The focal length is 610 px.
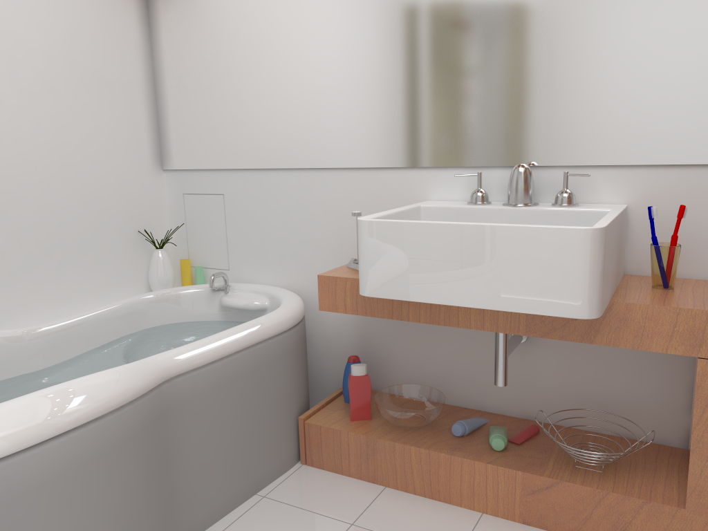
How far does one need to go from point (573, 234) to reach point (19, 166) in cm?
188

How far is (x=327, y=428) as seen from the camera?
2.13m

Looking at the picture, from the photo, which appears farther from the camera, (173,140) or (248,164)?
(173,140)

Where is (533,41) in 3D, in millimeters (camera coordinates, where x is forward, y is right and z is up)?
(1896, 555, 694)

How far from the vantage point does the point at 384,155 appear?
2214 millimetres

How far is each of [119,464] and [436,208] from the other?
1201 mm

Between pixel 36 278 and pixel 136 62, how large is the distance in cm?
100

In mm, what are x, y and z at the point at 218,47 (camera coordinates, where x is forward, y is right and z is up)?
(2484, -548, 884)

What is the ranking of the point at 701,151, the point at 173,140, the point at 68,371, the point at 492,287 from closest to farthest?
the point at 492,287 → the point at 701,151 → the point at 68,371 → the point at 173,140

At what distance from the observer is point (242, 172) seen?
8.38 ft

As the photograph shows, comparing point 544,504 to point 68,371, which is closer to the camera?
point 544,504

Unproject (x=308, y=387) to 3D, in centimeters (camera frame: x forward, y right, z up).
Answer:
(232, -17, -46)

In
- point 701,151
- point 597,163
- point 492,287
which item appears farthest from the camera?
point 597,163

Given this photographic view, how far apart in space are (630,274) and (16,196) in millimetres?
2090

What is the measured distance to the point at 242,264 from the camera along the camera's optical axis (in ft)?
8.69

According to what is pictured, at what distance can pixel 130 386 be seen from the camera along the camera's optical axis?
1449 millimetres

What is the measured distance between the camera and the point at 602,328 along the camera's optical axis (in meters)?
1.61

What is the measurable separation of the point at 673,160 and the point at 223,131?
168 cm

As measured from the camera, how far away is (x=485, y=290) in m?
1.55

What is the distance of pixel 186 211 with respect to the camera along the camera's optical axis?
108 inches

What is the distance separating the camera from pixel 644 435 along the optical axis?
196cm

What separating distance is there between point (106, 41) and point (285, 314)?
4.44 feet

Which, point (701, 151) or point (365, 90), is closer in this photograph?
point (701, 151)
